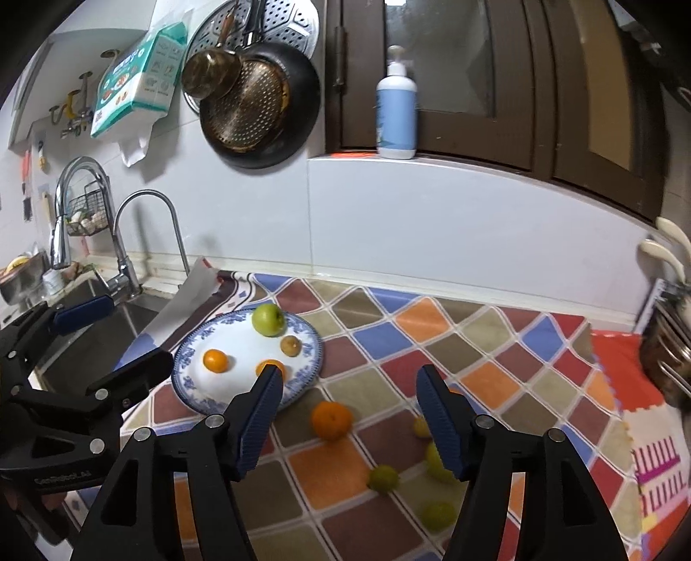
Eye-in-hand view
Operator: What width must the gripper clear to close on the green apple at (268, 319)?
Options: 9.1 centimeters | 5.1 centimeters
Robot: 5.1 centimeters
Operator: Could you estimate how far the green apple at (268, 319) is from the camera?
Options: 36.9 centimeters | 22.6 centimeters
Robot: 36.9 centimeters
Operator: What depth does the camera see the blue-and-white plate at (190, 380) at?
Options: 47.9 centimeters | 29.6 centimeters | 125.7 centimeters | 77.6 centimeters
Robot: 29.6 centimeters
Operator: Distance between the soap bottle at (395, 108) and the small brown fruit at (290, 345) please
Options: 16.3 centimeters | 24.4 centimeters | 36.5 centimeters | 10.8 centimeters
Robot: 36.5 centimeters
